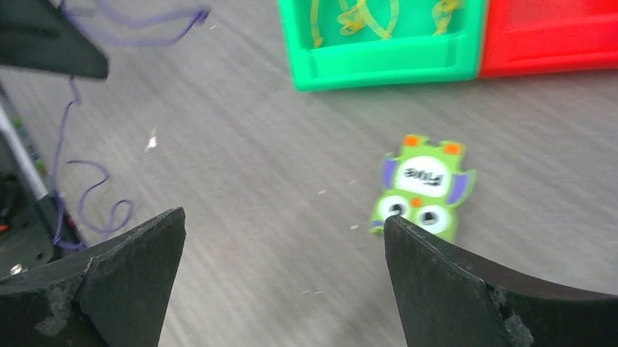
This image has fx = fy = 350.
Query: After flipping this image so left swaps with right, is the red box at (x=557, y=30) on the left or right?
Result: left
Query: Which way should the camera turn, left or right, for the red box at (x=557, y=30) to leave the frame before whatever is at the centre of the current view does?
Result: left
